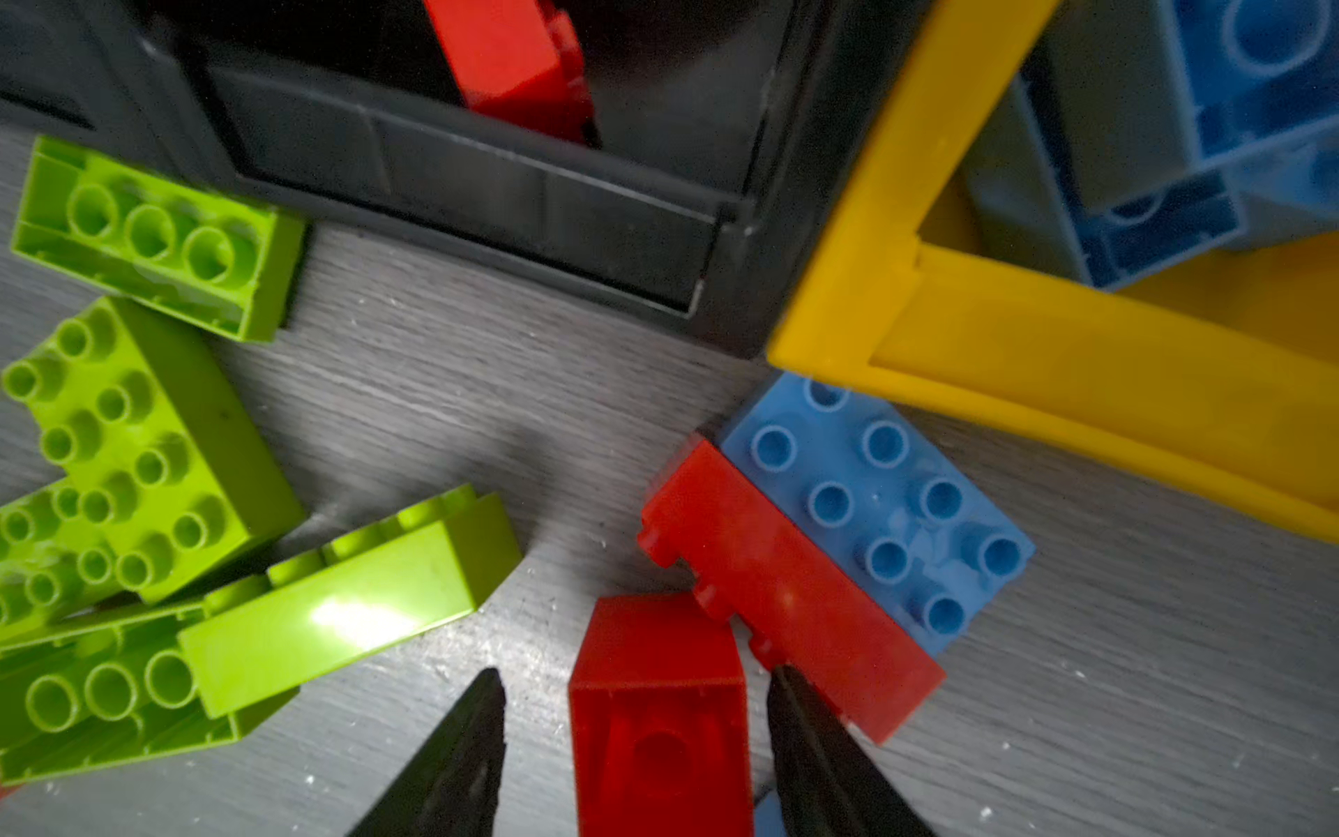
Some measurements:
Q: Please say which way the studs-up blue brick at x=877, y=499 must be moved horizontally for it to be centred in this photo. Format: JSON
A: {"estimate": "left"}
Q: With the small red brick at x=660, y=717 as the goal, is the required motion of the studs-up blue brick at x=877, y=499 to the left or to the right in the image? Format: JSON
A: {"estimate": "left"}
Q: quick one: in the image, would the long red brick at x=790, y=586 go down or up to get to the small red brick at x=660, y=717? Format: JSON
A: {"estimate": "down"}
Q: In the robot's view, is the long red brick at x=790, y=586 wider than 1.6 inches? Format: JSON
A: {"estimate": false}
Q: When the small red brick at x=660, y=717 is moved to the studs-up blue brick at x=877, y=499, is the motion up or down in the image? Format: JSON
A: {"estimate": "up"}
